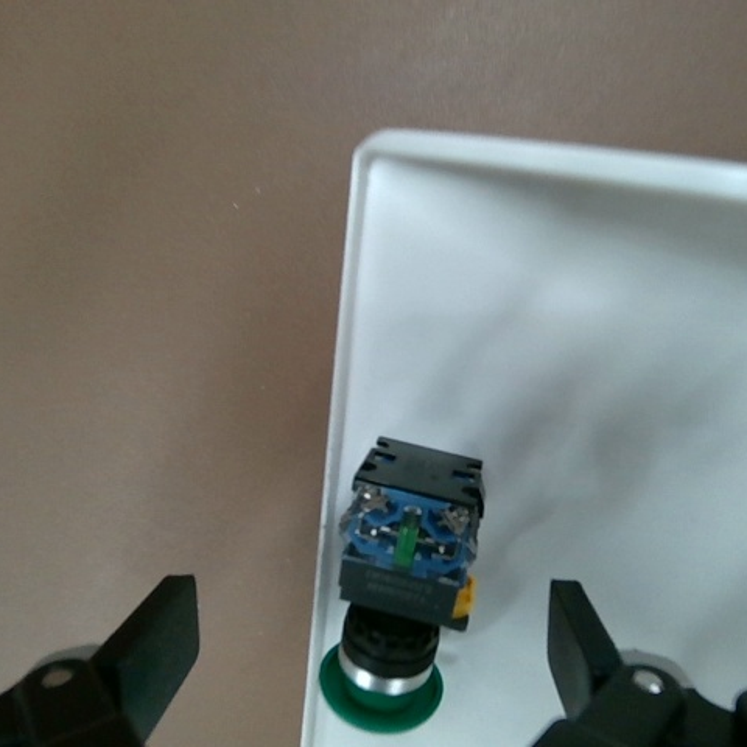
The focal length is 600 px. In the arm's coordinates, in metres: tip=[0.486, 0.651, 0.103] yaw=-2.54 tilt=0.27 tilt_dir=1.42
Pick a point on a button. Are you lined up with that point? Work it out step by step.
Button: pixel (411, 568)
Spot straight below the gripper: (392, 556)
Error right in the picture ~ 0.006 m
Error up in the picture ~ -0.004 m
Picture right, in the arm's axes = (cos(yaw), sin(yaw)) = (cos(-2.54), sin(-2.54)) = (-0.824, -0.566)
Picture up, in the arm's axes = (-sin(yaw), cos(yaw)) = (0.566, -0.824)
Move = error right * picture right + error up * picture up = 0.006 * (-0.824, -0.566) + (-0.004) * (0.566, -0.824) = (-0.007, 0.000) m
Target = tip + move = (0.486, 0.651) + (-0.007, 0.000) = (0.479, 0.651) m
Distance to move = sqrt((-0.007)**2 + 0.000**2) = 0.007 m
Lined up (within 0.02 m)? 0.007 < 0.02, so yes
